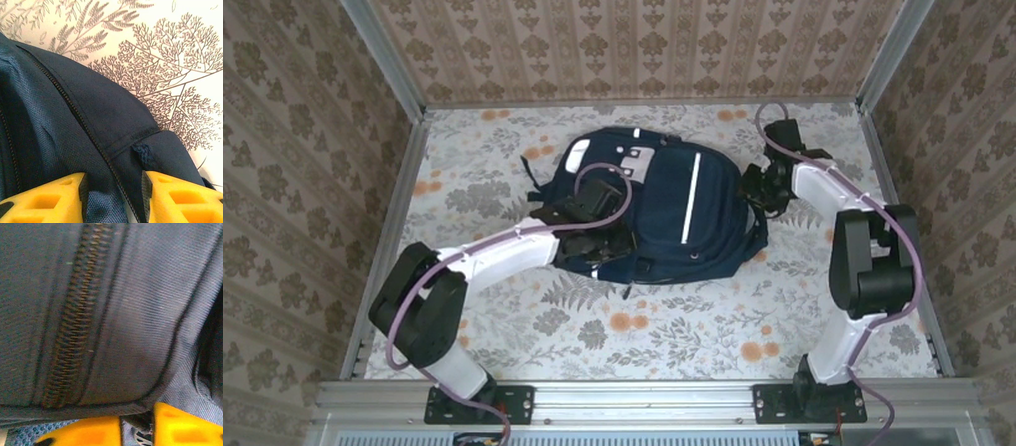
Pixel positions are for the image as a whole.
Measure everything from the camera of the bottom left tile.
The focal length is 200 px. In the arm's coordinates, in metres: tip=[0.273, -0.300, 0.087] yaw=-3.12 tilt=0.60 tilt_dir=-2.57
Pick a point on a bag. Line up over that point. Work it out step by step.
Bag: pixel (147, 313)
Where the gripper would land: (138, 414)
Offset right in the picture ~ -0.005 m, ignoring height (the point only appears right of the landing spot because of the viewpoint)
Offset up in the picture ~ 0.048 m
Picture right, in the arm's axes = (cos(yaw), sin(yaw)) = (cos(-3.12), sin(-3.12)) = (-1.000, -0.022)
Picture up, in the arm's axes = (-sin(yaw), cos(yaw)) = (0.022, -1.000)
Move = offset right * picture right + offset up * picture up = -0.005 * (-1.000, -0.022) + 0.048 * (0.022, -1.000) = (0.006, -0.048) m
New position = tip + move = (0.273, -0.300) + (0.006, -0.048) = (0.279, -0.348) m
Distance to move = sqrt(0.006**2 + (-0.048)**2) = 0.048 m
Lined up before the move (within 0.02 m)? 0.048 >= 0.02, so no
